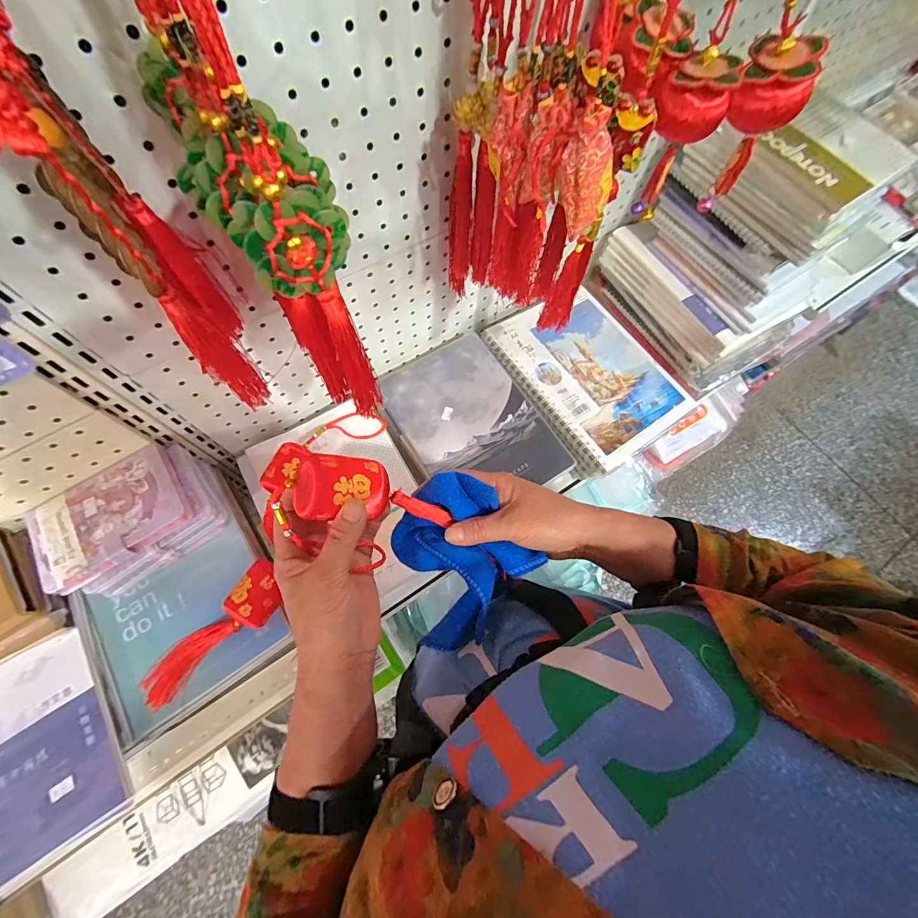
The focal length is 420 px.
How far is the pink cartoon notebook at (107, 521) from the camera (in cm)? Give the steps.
Edges: (35, 560), (178, 479)
Physical span ≈ 17.2 cm
Span in pixels = √((178 - 35)² + (560 - 479)²) = 164 px
Distance = focal length × physical span / span in pixels = 420 × 17.2 / 164 = 44.0 cm
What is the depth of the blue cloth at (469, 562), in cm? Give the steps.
Edges: (457, 471), (438, 650)
Physical span ≈ 15.4 cm
Span in pixels = √((457 - 438)² + (650 - 471)²) = 180 px
Distance = focal length × physical span / span in pixels = 420 × 15.4 / 180 = 35.9 cm
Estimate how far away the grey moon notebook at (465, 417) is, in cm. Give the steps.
Edges: (442, 346), (549, 483)
Physical span ≈ 24.7 cm
Span in pixels = √((549 - 442)² + (483 - 346)²) = 174 px
Distance = focal length × physical span / span in pixels = 420 × 24.7 / 174 = 59.6 cm
